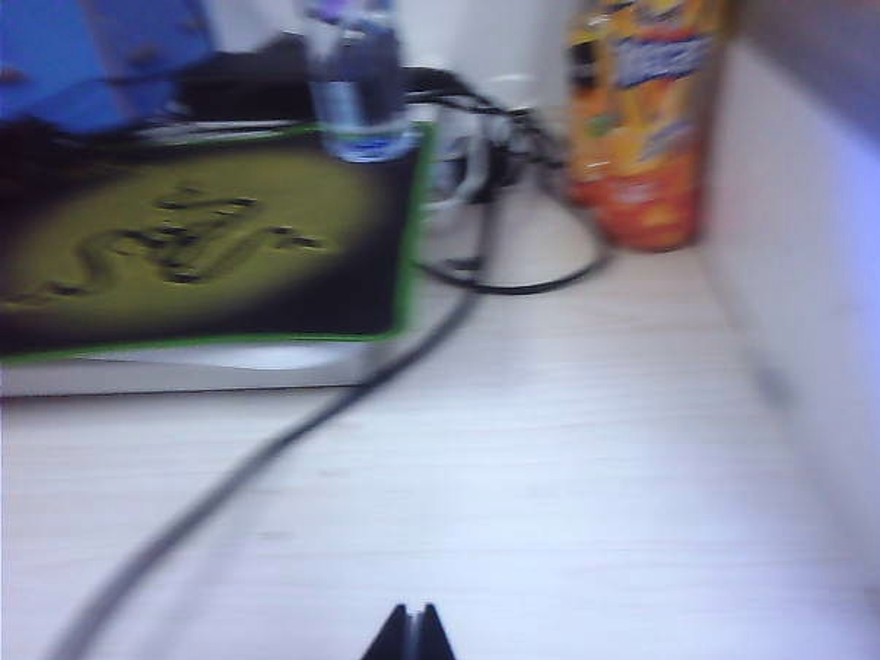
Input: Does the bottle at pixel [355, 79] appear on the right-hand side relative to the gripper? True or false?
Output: false
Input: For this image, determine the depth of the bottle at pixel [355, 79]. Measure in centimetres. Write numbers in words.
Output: thirty-nine centimetres
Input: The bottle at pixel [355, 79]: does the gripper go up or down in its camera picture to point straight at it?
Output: up
